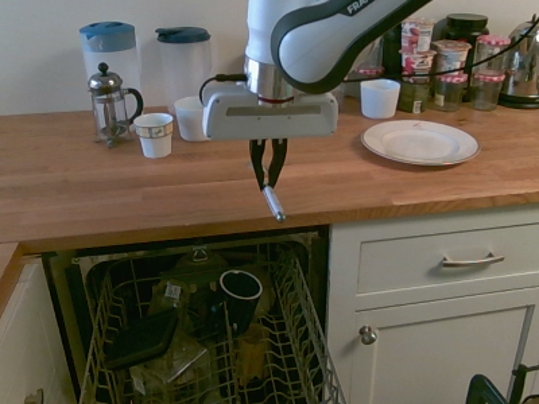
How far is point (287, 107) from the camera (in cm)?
79.4
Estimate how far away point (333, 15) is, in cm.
58.4
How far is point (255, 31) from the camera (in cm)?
71.7
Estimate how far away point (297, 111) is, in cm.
80.0
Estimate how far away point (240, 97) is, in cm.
76.6
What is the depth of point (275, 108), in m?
0.790
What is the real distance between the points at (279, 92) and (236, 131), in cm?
9.3
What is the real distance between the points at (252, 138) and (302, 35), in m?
0.246
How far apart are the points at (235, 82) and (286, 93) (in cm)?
7.6
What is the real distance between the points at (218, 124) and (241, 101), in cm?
4.8
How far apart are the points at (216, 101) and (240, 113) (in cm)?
4.1
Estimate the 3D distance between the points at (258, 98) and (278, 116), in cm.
4.3
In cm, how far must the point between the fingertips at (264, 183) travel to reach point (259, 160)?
5.3
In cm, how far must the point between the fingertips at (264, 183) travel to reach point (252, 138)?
9.5
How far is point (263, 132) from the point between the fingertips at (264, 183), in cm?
10.6
